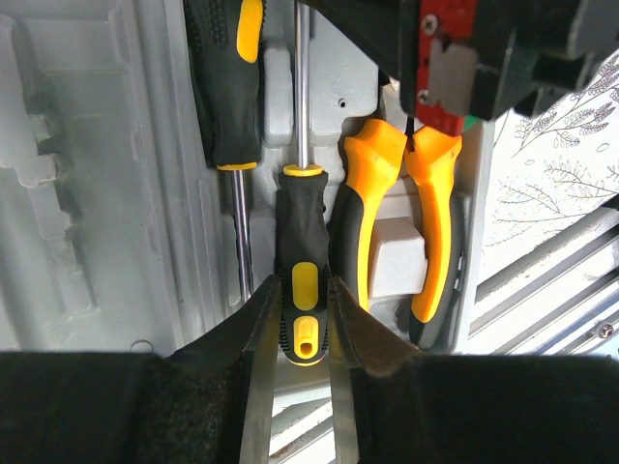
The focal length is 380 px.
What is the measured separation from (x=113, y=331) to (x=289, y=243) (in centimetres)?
8.0

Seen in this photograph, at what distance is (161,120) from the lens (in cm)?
11.8

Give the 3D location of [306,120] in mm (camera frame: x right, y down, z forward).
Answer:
(-2, -39, 126)

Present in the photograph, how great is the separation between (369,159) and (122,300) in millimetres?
108

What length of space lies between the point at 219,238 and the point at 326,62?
7.2 centimetres

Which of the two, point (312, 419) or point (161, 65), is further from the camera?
point (312, 419)

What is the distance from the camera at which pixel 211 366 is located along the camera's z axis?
0.213 feet

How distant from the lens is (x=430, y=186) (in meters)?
0.148

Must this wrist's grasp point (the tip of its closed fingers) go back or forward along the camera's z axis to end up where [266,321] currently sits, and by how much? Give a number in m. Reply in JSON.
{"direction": "back", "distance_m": 0.044}

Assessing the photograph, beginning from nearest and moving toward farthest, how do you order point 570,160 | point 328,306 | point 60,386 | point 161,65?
point 60,386, point 161,65, point 328,306, point 570,160

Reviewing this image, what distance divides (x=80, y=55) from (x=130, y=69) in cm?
1.7

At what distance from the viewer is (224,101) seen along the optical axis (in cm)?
11.5

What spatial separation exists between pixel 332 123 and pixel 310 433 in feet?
0.539

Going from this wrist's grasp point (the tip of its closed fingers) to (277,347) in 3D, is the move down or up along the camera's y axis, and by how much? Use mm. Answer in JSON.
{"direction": "down", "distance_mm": 24}

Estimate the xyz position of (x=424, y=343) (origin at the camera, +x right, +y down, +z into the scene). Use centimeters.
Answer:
(5.2, 5.0, 17.5)

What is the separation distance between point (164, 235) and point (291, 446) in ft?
0.457

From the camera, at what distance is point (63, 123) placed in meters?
0.122

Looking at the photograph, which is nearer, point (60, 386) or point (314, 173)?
point (60, 386)

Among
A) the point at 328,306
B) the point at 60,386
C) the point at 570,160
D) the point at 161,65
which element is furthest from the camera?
the point at 570,160

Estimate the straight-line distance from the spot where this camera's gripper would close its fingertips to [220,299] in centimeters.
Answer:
3.5

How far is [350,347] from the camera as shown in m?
0.082

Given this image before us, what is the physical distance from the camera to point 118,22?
0.349ft

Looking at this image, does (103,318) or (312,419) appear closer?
(103,318)

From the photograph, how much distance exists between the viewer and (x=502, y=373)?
3.3cm

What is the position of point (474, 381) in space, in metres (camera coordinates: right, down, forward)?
(0.014, 0.013, 0.033)

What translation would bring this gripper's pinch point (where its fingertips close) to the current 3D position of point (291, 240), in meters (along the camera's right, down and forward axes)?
(-0.003, -0.017, -0.015)

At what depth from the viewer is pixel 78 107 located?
121 millimetres
